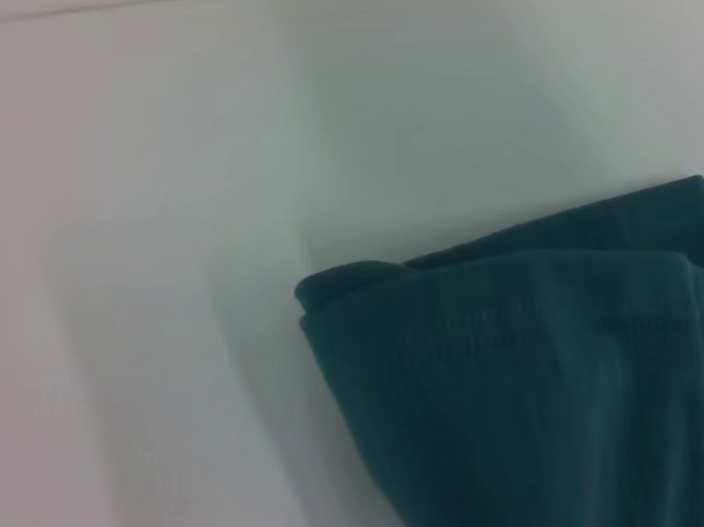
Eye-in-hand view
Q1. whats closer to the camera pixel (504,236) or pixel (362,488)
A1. pixel (362,488)

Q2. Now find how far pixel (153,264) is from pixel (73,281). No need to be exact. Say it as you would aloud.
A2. one inch

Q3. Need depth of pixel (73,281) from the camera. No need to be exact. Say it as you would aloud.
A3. nine inches

